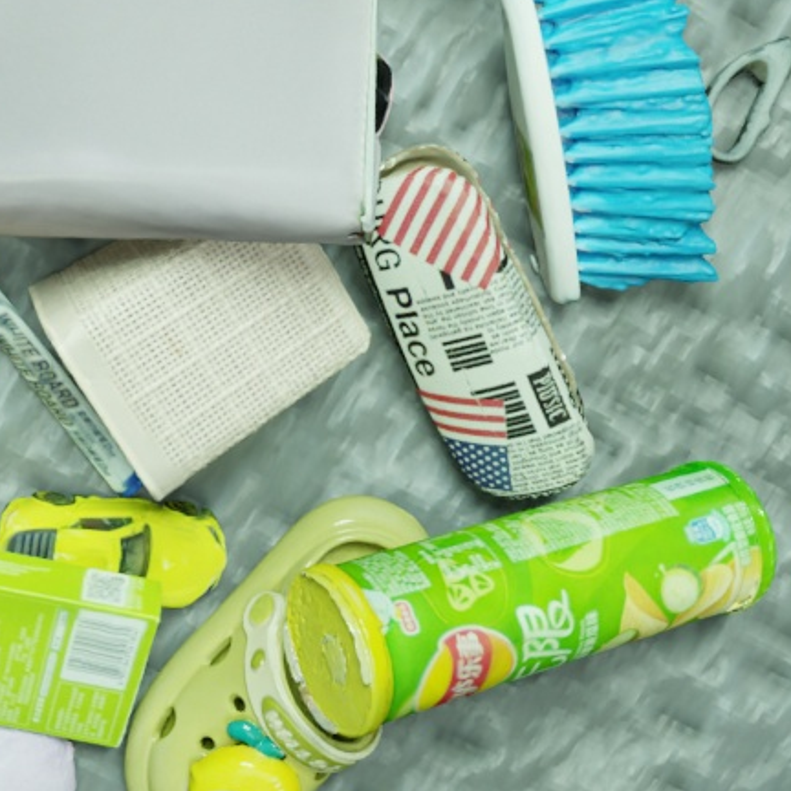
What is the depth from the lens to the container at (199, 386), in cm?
70.0
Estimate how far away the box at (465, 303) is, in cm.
72.1
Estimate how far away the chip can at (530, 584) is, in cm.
72.6
